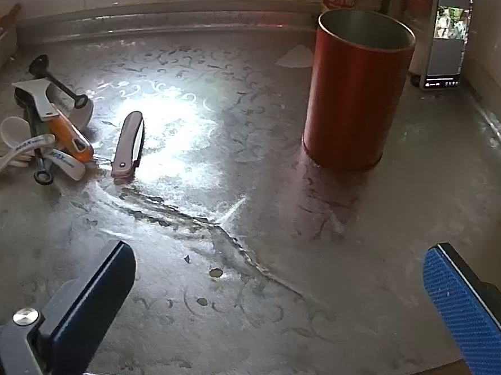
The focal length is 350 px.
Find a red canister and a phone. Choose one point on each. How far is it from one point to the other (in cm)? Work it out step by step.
Red canister: pixel (362, 53), depth ≈ 26.0 cm
Phone: pixel (453, 4), depth ≈ 40.1 cm
Difference in the image plane ≈ 20.7 cm
Depth difference = 40.1 − 26.0 = 14.1 cm
Straight-line distance = √(difference in the image plane² + depth difference²) = √(20.7² + 14.1²) = 25.0 cm
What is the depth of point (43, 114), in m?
0.322
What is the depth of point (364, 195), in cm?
32.1
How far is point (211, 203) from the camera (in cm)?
30.3
